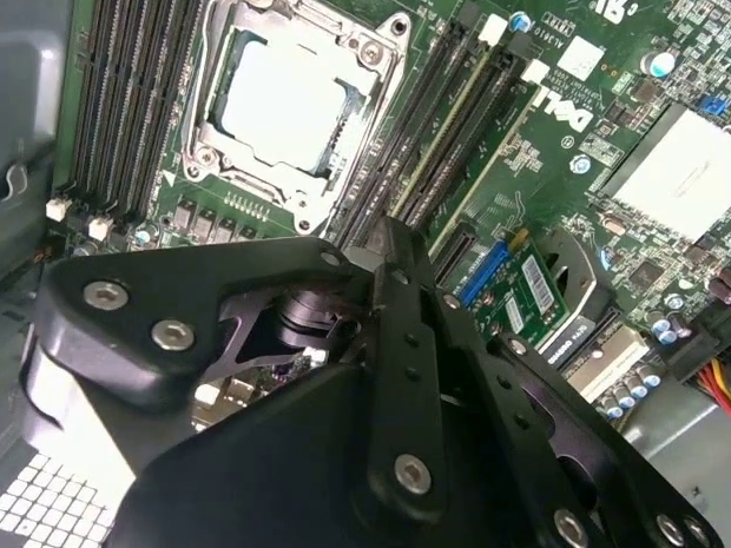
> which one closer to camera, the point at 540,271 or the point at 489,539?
The point at 489,539.
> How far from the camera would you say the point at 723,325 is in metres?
About 0.213 meters.
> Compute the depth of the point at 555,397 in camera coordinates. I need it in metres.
About 0.106 meters.
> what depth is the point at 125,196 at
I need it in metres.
About 0.221 meters.
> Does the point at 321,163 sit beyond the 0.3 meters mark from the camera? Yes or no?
No.
